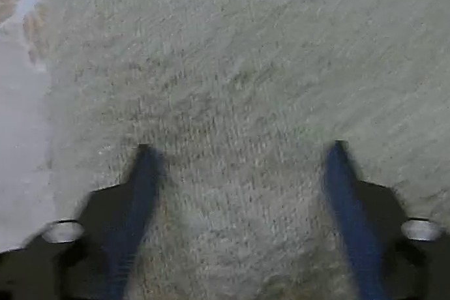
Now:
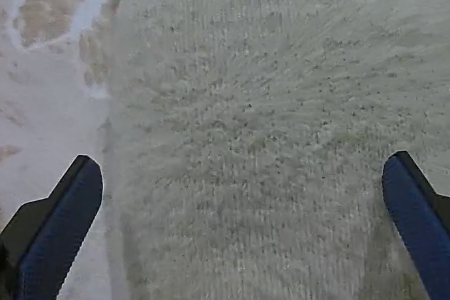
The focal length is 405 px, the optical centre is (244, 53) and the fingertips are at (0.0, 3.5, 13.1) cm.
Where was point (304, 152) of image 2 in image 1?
[213, 86]
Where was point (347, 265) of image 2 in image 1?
[264, 192]
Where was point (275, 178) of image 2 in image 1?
[188, 112]
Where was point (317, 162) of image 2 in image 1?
[226, 95]
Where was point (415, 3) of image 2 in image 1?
out of view
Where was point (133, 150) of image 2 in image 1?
[72, 113]
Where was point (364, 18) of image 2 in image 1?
out of view
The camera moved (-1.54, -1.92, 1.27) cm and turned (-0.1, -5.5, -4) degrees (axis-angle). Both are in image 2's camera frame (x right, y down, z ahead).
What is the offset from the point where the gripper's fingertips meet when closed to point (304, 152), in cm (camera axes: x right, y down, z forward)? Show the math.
In image 1: (213, 86)
Lens distortion: small
Without the rotation = (213, 86) rotated by (0.1, 5.5, 4) degrees = (250, 84)
Shift in y = 84 - 152 = -68 px
Pixels from centre = 84 - 53 = 31 px
Depth = (focal length × move down - pixels from centre × move ahead) / shift = (405 × (-1.92) - 31 × 1.27) / (-68) = (-777.6 - 39.37) / (-68) = -816.97 / (-68) = 12.0 cm
Right of the camera = (x - centre x) × depth / focal length = (304 - 244) × 12.0 / 405 = 1.8 cm
Down from the camera = (y - centre y) × depth / focal length = (152 - 53) × 12.0 / 405 = 2.9 cm
From the fingertips = (right, down, depth) - fingertips = (1.8, 2.9, 12.0) - (0.0, 3.5, 13.1) = (1.8, -0.6, -1.1) cm
If I closed now, would that point be between the fingertips? yes
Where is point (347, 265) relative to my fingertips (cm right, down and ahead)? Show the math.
In image 1: (264, 192)
Lens distortion: too large to triangulate
Depth by eye ≈ 11.1 cm
Right of the camera ≈ 3.2 cm
Down from the camera ≈ 6.6 cm
From the fingertips = (right, down, depth) - fingertips = (3.2, 6.6, 11.1) - (0.0, 3.5, 13.1) = (3.2, 3.1, -2.0) cm
If I closed now, would that point be between the fingertips? no
